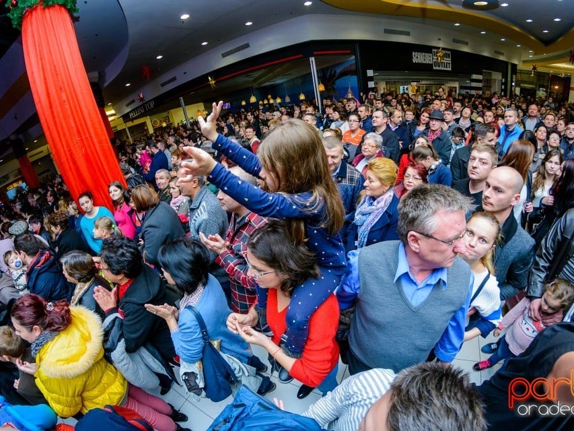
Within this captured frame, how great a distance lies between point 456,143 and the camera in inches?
184

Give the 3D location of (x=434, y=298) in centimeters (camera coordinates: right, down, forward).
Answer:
(57, 32, 116)

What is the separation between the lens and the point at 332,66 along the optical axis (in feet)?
41.4

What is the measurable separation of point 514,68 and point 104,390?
27.4 meters

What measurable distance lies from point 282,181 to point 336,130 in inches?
132

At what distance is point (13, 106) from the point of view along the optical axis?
12536 mm

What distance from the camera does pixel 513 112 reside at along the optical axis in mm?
4125

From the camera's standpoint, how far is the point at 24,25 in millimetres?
4693

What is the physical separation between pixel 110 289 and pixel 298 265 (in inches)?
73.0

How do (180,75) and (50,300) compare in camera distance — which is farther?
(180,75)

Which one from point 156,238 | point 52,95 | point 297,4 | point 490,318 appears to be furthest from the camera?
point 297,4

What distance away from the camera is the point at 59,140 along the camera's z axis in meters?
4.77

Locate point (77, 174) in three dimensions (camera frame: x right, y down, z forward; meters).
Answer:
(-3.16, -0.62, 4.77)

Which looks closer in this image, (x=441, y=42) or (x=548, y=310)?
(x=548, y=310)

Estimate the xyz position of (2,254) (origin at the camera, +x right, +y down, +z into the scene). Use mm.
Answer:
(-3057, 423, 3420)

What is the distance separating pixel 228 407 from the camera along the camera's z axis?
3.60 ft

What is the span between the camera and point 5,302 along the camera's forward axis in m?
2.78

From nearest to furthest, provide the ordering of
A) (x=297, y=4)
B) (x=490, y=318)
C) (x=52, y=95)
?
(x=490, y=318) → (x=52, y=95) → (x=297, y=4)

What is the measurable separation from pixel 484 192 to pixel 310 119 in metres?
3.90

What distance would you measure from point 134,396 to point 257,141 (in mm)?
3701

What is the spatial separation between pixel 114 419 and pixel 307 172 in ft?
4.05

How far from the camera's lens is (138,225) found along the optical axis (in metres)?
3.56

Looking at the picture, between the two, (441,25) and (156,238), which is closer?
(156,238)
